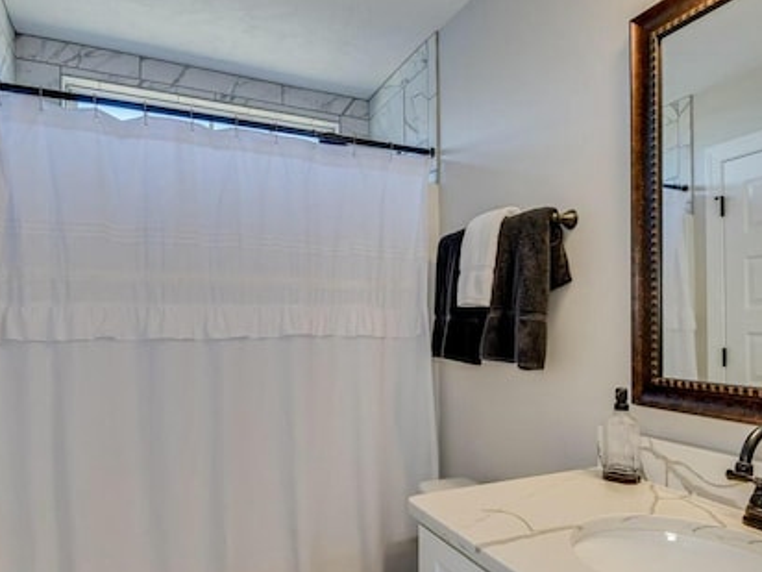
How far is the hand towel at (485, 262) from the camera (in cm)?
170.6
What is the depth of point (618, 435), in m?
1.26
